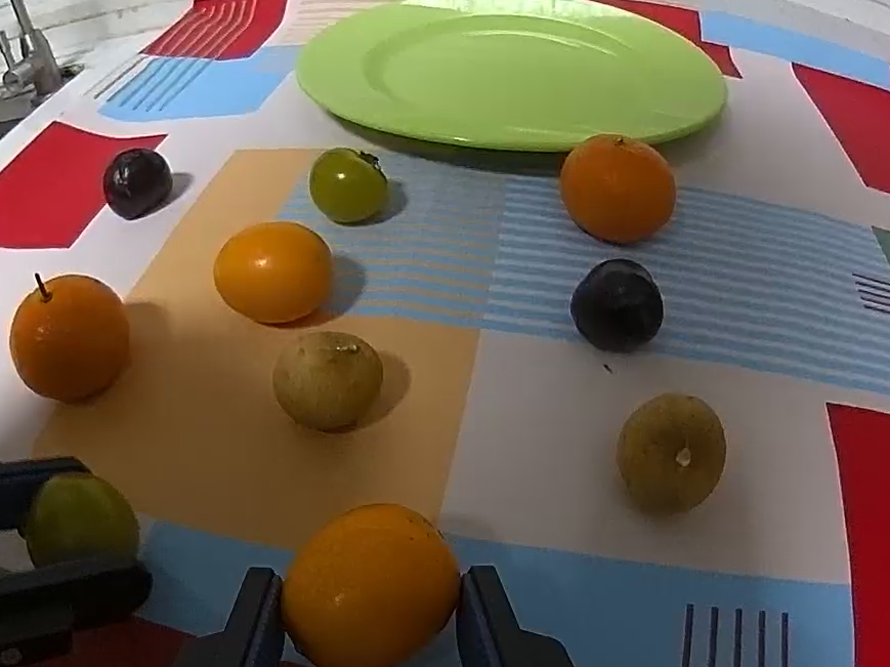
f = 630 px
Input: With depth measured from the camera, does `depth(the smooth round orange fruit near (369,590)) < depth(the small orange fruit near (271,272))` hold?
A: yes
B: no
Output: A
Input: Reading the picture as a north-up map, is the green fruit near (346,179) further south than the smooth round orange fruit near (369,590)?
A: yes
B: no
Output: B
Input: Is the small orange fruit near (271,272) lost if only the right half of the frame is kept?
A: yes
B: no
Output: A
